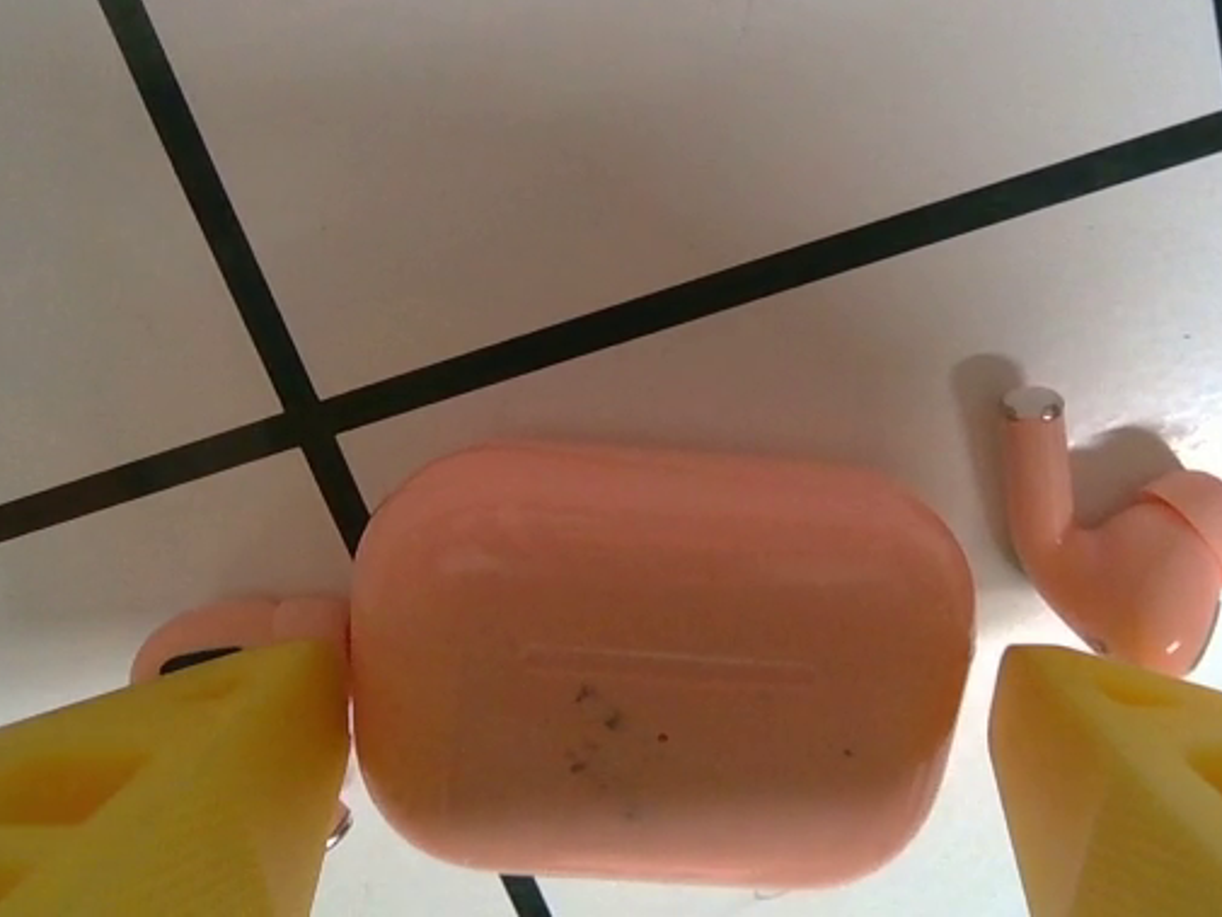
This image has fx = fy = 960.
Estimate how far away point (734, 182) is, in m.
0.094
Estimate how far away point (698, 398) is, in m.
0.100
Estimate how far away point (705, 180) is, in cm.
9.4
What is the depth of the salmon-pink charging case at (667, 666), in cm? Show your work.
Physical span ≈ 5.6 cm
Opposite edges: (351, 648), (962, 683)
Span in pixels = sqrt((962 - 351)^2 + (683 - 648)^2) = 612 px
Distance from the camera = focal length * physical span / span in pixels = 960 * 5.6 / 612 = 8.8 cm
